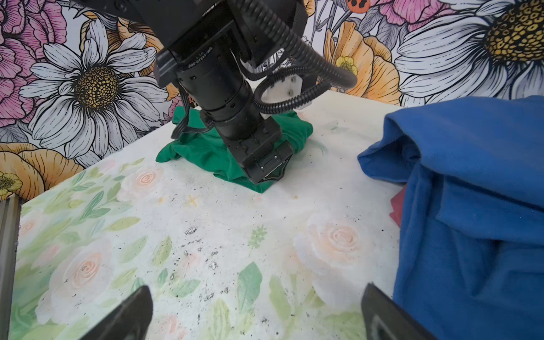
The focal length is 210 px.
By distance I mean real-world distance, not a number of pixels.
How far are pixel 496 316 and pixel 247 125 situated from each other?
26.8cm

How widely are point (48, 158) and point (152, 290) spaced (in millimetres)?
441

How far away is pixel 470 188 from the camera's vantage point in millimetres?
183

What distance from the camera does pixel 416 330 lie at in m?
0.070

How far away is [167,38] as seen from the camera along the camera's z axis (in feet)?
0.510

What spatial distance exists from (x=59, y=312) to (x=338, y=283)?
351 mm

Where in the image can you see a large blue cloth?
[483,189]

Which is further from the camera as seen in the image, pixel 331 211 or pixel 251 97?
pixel 331 211

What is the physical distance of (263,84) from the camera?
0.791ft

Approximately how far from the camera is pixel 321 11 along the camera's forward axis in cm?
48.9

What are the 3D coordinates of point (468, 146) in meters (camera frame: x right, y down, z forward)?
(0.139, -0.016, 0.162)

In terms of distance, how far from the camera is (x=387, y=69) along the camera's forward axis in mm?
460

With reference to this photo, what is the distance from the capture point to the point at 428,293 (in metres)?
0.203

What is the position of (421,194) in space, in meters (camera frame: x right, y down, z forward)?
(0.151, 0.024, 0.226)

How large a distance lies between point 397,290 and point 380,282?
25 millimetres

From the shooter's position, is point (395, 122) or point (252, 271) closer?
point (395, 122)

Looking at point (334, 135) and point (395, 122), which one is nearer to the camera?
point (395, 122)

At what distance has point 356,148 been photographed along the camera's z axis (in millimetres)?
380
